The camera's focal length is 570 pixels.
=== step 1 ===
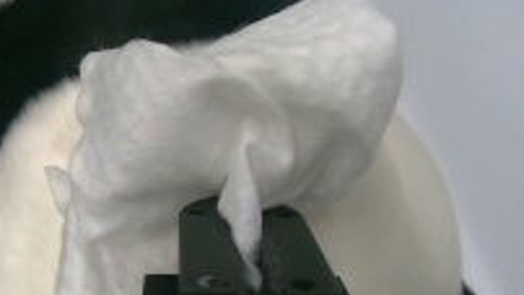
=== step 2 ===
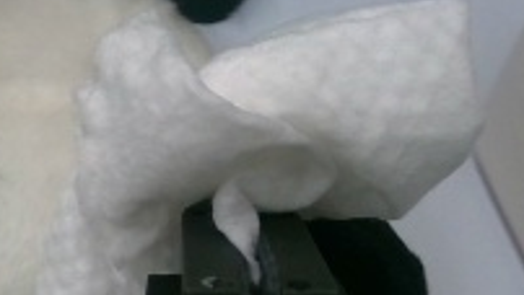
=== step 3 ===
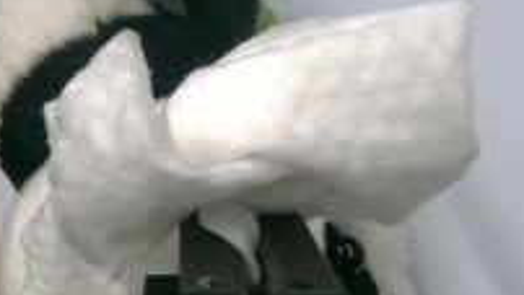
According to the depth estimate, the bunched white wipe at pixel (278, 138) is 8.6cm from the camera.
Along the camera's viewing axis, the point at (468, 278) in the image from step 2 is 31.1cm out.
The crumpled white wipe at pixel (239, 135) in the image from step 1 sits 9.7cm from the camera.
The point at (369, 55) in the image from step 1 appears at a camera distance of 10.2cm.
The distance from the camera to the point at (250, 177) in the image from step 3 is 8.7cm.
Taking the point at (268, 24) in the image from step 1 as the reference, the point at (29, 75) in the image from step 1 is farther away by 2.6cm.
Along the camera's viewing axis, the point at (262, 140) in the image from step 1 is 9.9cm out.
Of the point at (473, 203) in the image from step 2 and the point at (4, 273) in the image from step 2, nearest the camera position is the point at (4, 273) in the image from step 2.
